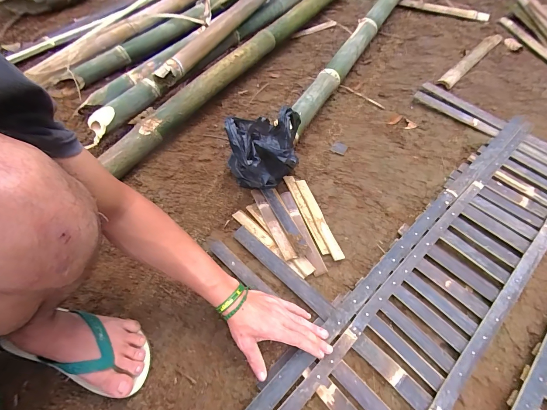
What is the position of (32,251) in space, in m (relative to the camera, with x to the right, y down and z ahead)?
(-0.151, 0.029, 0.178)

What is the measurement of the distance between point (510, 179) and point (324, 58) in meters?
0.659

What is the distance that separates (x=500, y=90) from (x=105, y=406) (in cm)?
123.6

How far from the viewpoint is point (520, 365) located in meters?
0.486

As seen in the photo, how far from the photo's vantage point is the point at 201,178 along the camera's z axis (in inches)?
27.81

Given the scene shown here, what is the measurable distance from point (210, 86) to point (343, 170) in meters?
0.428

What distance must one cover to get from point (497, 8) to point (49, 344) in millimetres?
1719

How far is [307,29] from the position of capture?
105.6 centimetres

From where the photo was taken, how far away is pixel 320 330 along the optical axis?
474 mm

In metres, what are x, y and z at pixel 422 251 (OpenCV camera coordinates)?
(0.297, 0.092, 0.566)

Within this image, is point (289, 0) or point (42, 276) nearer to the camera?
point (42, 276)

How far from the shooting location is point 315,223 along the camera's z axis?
612 mm

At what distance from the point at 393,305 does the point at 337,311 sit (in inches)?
4.12

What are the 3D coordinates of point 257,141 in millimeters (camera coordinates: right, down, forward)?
(-33, -127, 570)

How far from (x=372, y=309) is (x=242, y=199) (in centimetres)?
36.0

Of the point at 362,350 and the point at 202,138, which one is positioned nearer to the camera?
the point at 362,350

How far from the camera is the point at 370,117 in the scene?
0.823m

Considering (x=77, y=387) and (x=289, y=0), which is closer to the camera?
(x=77, y=387)

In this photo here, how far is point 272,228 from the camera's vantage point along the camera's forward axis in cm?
60.4

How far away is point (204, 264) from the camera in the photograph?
449 mm

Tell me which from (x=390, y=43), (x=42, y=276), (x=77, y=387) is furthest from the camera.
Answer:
(x=390, y=43)

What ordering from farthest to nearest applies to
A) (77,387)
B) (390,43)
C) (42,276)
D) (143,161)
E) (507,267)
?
(390,43), (143,161), (507,267), (77,387), (42,276)

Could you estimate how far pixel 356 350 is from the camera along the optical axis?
1.581 feet
